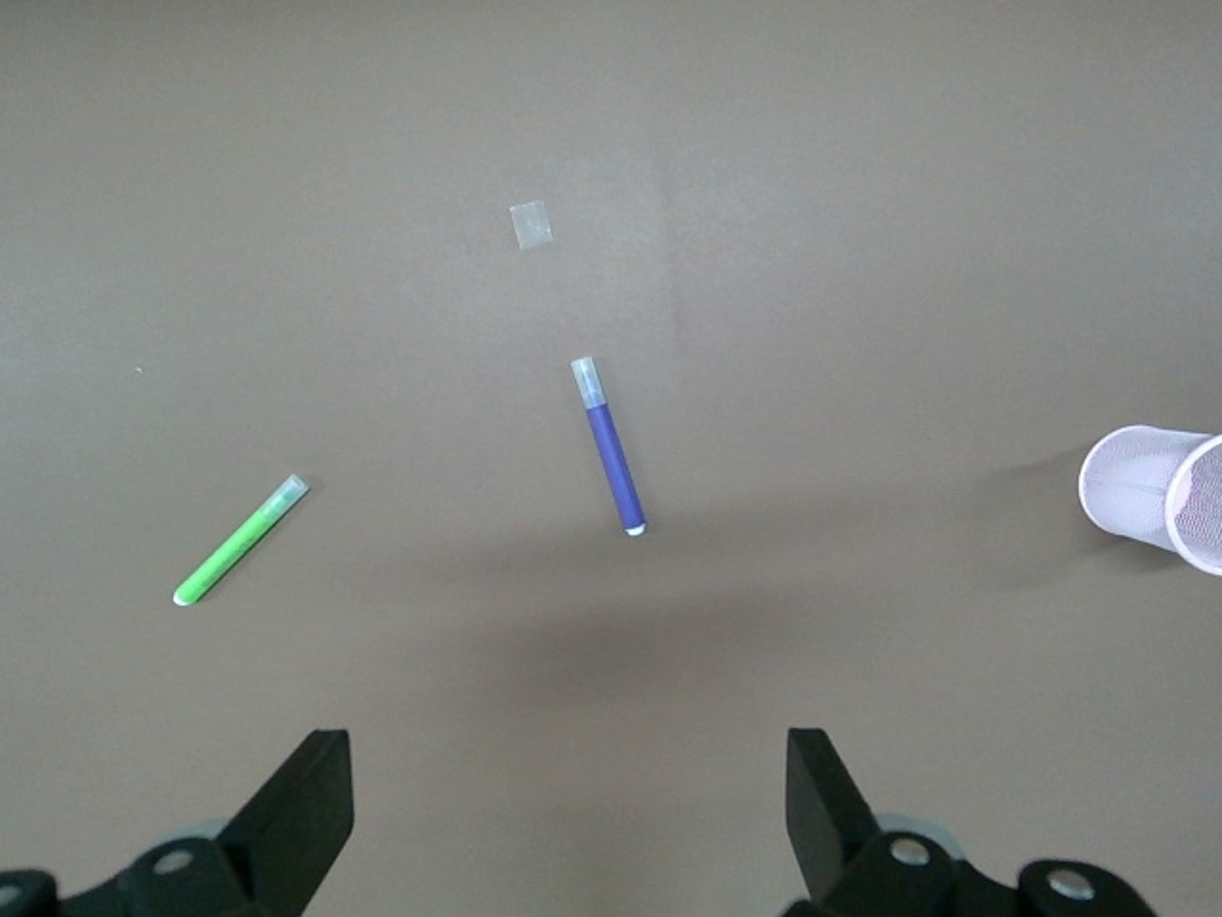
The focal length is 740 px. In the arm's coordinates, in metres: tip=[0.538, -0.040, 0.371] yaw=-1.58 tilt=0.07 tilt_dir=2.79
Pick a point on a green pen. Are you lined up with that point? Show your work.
Green pen: at (291, 491)
Spot straight below the gripper: (615, 473)
Error right in the image ≈ -0.237 m
Error up in the image ≈ -0.010 m
Image right, in the arm's axes = (cos(yaw), sin(yaw)) = (cos(-1.58), sin(-1.58)) = (-0.009, -1.000)
Image up, in the arm's axes = (-sin(yaw), cos(yaw)) = (1.000, -0.009)
Move = error right * image right + error up * image up = -0.237 * (-0.009, -1.000) + (-0.010) * (1.000, -0.009) = (-0.008, 0.237) m
New position = tip + move = (0.538, -0.040) + (-0.008, 0.237) = (0.530, 0.197) m
Distance to move = sqrt((-0.008)^2 + 0.237^2) = 0.237 m
Lined up (within 0.02 m)? 0.237 >= 0.02, so no
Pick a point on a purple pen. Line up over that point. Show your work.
Purple pen: at (583, 367)
Spot straight below the gripper: (615, 473)
Error right in the image ≈ -0.022 m
Error up in the image ≈ 0.074 m
Image right, in the arm's axes = (cos(yaw), sin(yaw)) = (cos(-1.58), sin(-1.58)) = (-0.009, -1.000)
Image up, in the arm's axes = (-sin(yaw), cos(yaw)) = (1.000, -0.009)
Move = error right * image right + error up * image up = -0.022 * (-0.009, -1.000) + 0.074 * (1.000, -0.009) = (0.074, 0.021) m
New position = tip + move = (0.538, -0.040) + (0.074, 0.021) = (0.612, -0.019) m
Distance to move = sqrt(0.074^2 + 0.021^2) = 0.077 m
Lined up already (within 0.02 m)? 0.077 >= 0.02, so no
